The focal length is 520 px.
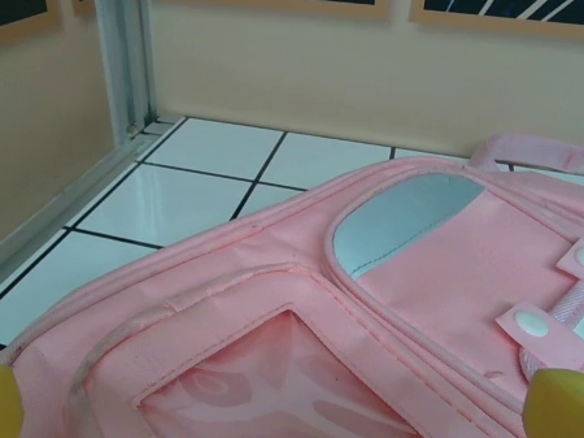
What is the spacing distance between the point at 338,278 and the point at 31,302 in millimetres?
180

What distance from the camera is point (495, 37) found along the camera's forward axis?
43.5 centimetres

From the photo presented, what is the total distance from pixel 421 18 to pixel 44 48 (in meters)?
0.315

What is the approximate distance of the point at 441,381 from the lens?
0.606 feet

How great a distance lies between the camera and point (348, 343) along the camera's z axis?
0.191 meters

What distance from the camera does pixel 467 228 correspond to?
0.837ft

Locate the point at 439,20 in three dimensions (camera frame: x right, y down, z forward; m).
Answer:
(0.126, -0.170, 0.440)

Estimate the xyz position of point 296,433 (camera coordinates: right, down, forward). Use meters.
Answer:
(0.001, 0.071, 0.173)

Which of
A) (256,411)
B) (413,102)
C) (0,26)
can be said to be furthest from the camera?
(413,102)

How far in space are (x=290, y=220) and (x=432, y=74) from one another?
0.919 feet

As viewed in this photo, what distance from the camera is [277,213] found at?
0.251 meters

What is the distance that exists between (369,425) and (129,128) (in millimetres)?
425

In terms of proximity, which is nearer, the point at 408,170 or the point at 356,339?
the point at 356,339

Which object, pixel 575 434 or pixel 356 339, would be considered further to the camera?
pixel 356 339

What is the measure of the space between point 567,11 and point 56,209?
0.428 meters

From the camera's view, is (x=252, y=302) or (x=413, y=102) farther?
(x=413, y=102)

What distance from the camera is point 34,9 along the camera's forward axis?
381 millimetres

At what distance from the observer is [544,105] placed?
17.82 inches

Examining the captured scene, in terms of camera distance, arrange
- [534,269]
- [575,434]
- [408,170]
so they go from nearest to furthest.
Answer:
[575,434], [534,269], [408,170]

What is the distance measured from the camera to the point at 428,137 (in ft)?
1.602

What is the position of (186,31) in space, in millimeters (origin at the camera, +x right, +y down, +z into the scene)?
(-105, -185, 497)

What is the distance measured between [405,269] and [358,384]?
0.062 metres

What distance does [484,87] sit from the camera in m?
0.457
